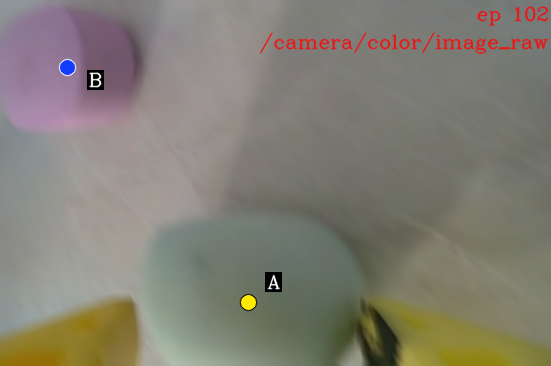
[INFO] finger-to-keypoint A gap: 0.4 centimetres
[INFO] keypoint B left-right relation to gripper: Left
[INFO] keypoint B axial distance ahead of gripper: 6.4 centimetres
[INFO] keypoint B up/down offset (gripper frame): Up 3.7 centimetres
